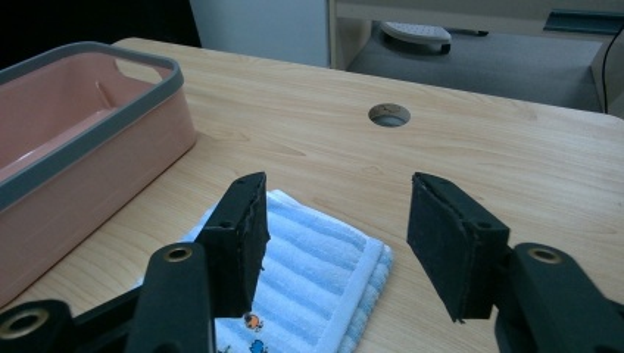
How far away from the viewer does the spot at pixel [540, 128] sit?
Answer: 34.8 cm
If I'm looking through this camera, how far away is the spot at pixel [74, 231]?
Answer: 26.8 cm
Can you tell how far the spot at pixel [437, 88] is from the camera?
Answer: 41.8 cm
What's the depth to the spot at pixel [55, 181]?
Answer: 23.7 cm
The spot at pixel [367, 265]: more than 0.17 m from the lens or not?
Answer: yes
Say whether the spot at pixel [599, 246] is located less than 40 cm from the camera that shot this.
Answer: yes
